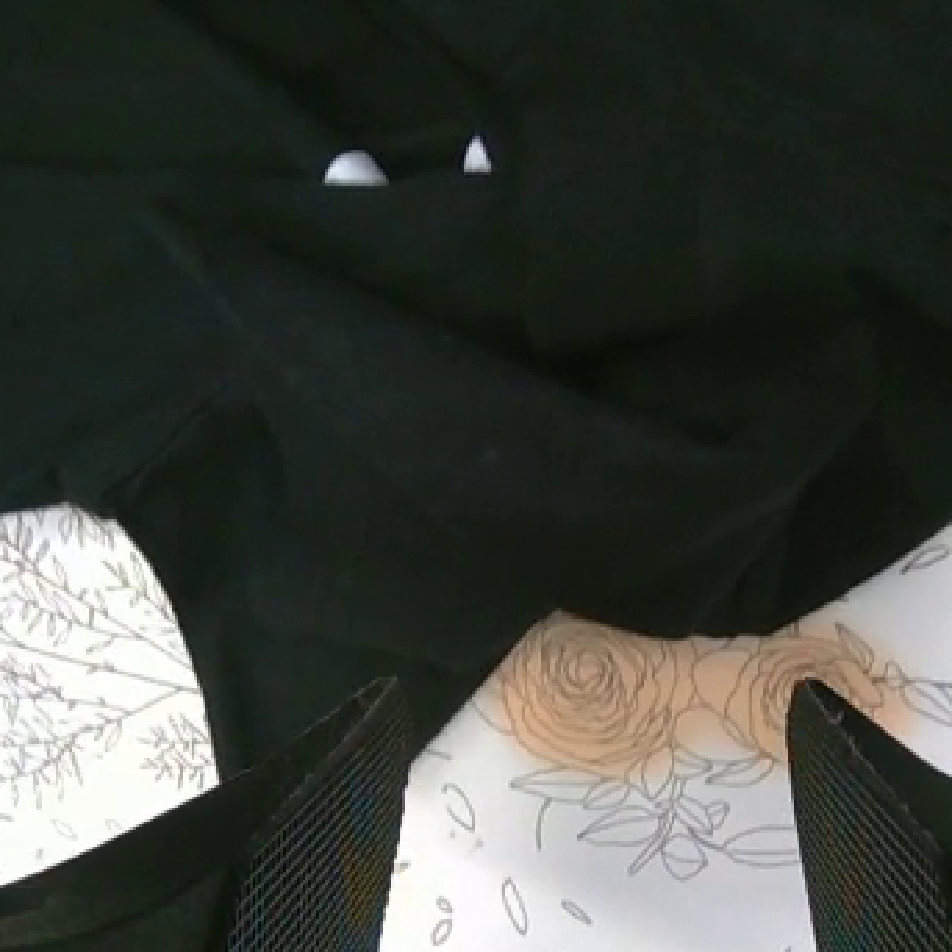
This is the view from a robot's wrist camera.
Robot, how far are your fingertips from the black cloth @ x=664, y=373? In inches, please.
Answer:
1.8
